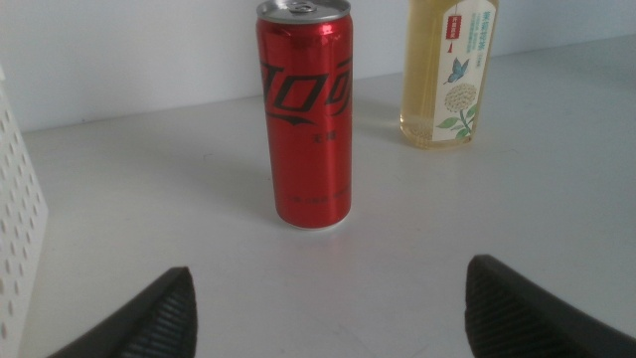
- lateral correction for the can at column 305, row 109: Left.
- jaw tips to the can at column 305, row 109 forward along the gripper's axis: 0.156 meters.
